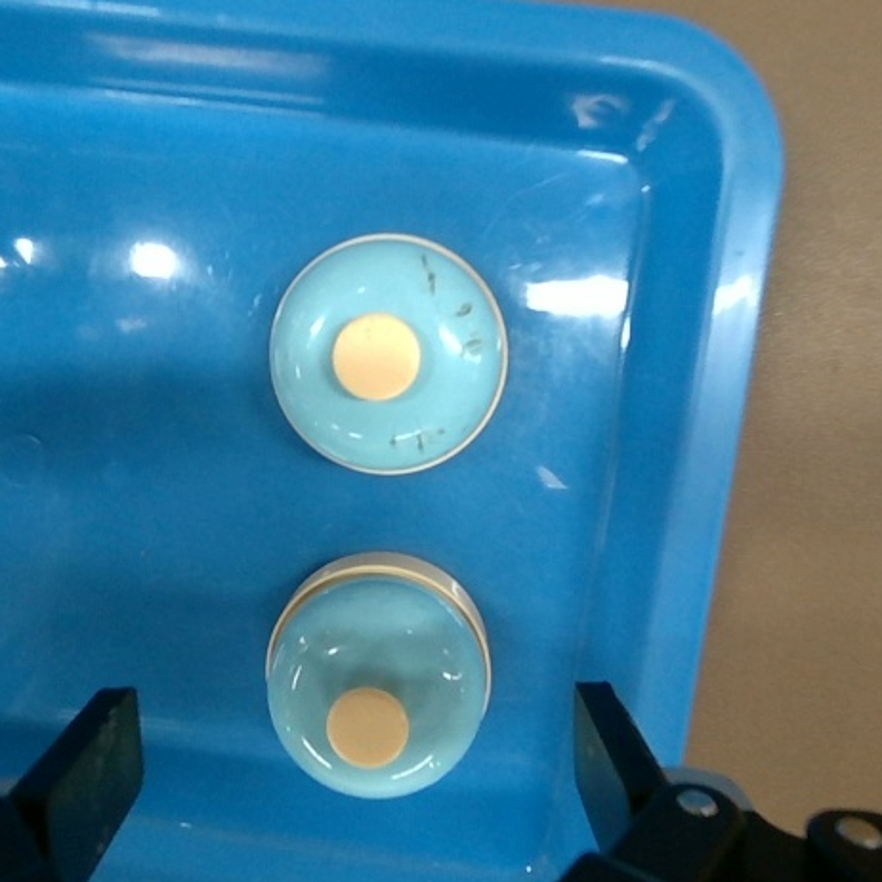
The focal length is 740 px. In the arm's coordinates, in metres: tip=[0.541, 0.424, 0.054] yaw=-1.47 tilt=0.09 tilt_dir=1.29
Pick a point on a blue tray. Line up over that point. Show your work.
Blue tray: pixel (60, 497)
Going straight down, the gripper lands at: (367, 663)
Offset right in the picture ≈ -0.096 m
Offset up in the picture ≈ 0.036 m
Picture right, in the arm's axes = (cos(yaw), sin(yaw)) = (cos(-1.47), sin(-1.47)) = (0.101, -0.995)
Picture up, in the arm's axes = (-sin(yaw), cos(yaw)) = (0.995, 0.101)
Move = offset right × picture right + offset up × picture up = -0.096 × (0.101, -0.995) + 0.036 × (0.995, 0.101) = (0.026, 0.099) m
Target = tip + move = (0.541, 0.424) + (0.026, 0.099) = (0.567, 0.523) m
Distance to move = √(0.026² + 0.099²) = 0.102 m
Lined up before moving (within 0.02 m)? 0.102 ≥ 0.02, so no
